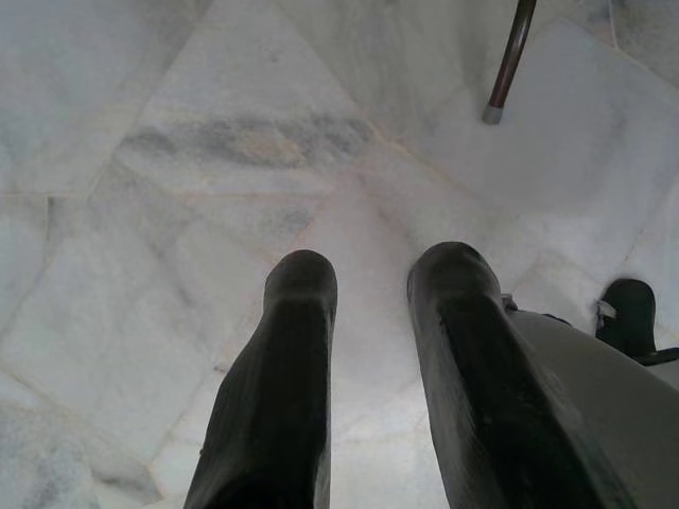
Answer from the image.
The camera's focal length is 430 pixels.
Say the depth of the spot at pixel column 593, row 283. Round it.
That's 58 centimeters.
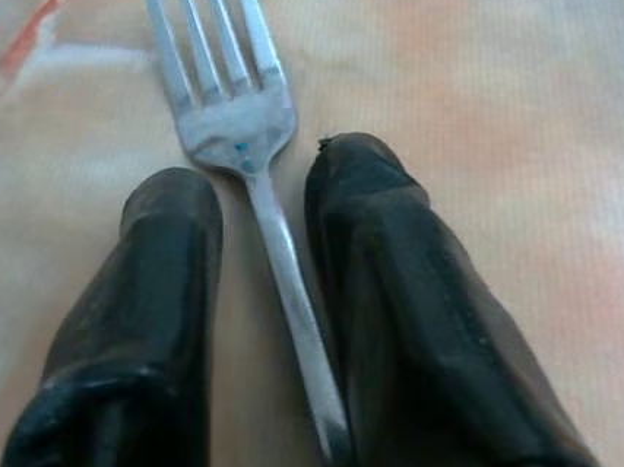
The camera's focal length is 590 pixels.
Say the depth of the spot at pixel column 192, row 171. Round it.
That's 11 centimeters.
